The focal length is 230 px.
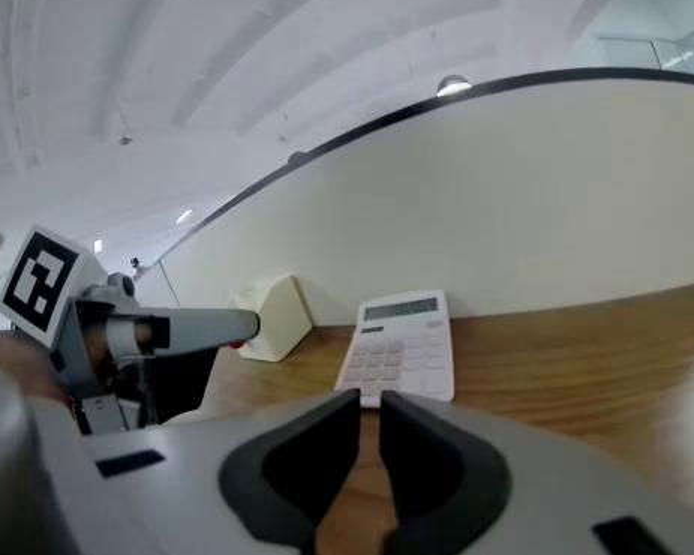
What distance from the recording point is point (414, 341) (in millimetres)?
235

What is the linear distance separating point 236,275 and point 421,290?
0.38m

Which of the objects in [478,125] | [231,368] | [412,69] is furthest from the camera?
[412,69]

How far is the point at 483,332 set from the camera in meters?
0.23

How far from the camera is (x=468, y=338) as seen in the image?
23.6 cm

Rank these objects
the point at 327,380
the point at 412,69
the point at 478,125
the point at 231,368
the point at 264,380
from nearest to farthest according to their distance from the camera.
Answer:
the point at 478,125, the point at 327,380, the point at 264,380, the point at 231,368, the point at 412,69

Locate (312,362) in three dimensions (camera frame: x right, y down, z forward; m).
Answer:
(-0.050, 0.118, 0.307)

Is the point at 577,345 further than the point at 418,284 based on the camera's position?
No

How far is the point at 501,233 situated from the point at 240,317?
0.26 m

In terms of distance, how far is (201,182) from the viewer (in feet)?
12.44

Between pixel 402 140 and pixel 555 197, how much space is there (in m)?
0.18

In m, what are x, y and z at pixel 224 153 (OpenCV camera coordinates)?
(-2.332, -2.281, 3.722)

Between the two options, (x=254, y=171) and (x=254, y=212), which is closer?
(x=254, y=212)

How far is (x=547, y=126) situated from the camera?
14.9 cm

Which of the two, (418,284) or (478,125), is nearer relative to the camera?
(478,125)

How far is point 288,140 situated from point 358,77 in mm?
1895

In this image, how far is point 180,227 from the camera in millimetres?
4160

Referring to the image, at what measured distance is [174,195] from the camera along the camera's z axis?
3.60 m

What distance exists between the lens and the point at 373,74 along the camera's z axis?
312.0cm

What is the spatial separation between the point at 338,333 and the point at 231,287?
28.9cm

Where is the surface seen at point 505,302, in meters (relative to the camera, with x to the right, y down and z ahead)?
(0.194, 0.031, 0.237)

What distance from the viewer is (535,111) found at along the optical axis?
0.15 m

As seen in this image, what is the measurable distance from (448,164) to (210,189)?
16.394 ft
